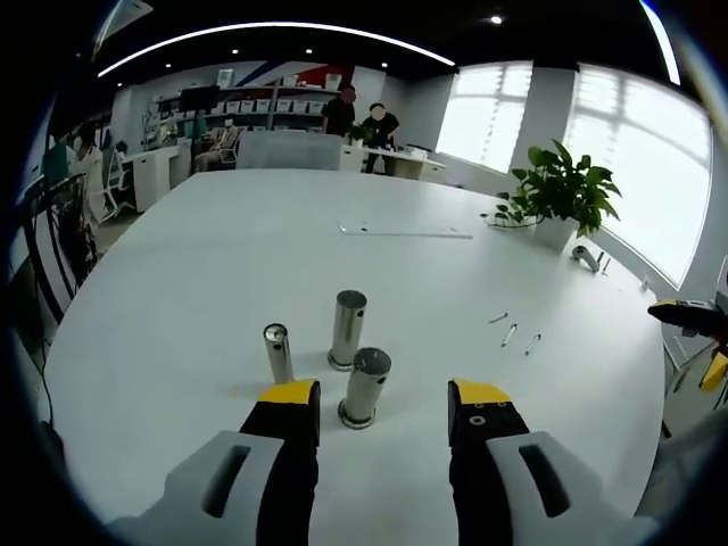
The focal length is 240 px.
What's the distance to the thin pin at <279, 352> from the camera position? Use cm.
Approximately 11.7cm.

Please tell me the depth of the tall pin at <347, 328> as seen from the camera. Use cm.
About 15.4cm from the camera.

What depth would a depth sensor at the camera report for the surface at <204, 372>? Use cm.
The camera is 13.7cm from the surface at <204, 372>.

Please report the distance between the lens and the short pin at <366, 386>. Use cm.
About 11.3cm from the camera.

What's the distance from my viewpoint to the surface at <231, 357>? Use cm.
15.6cm.

